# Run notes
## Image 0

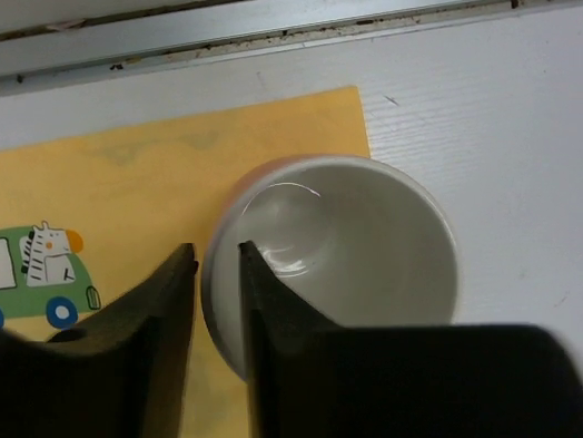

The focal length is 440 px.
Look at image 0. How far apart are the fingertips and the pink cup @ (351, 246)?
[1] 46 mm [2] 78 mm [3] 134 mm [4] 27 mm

[2] 78 mm

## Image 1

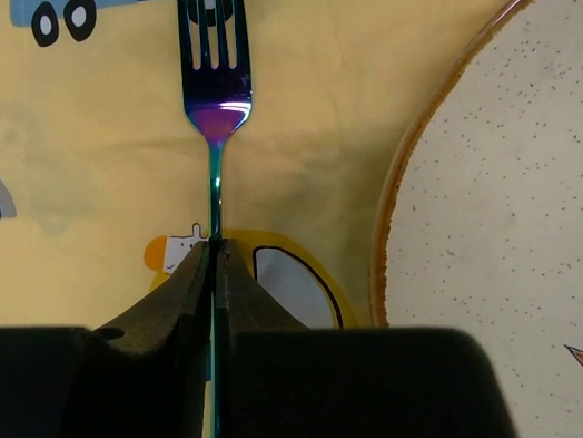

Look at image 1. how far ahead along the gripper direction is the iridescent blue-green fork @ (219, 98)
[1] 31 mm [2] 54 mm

[1] 31 mm

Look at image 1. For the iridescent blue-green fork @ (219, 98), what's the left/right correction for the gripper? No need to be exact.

Right: 1 mm

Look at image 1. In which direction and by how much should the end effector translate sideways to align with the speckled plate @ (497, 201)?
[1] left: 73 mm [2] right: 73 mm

[2] right: 73 mm

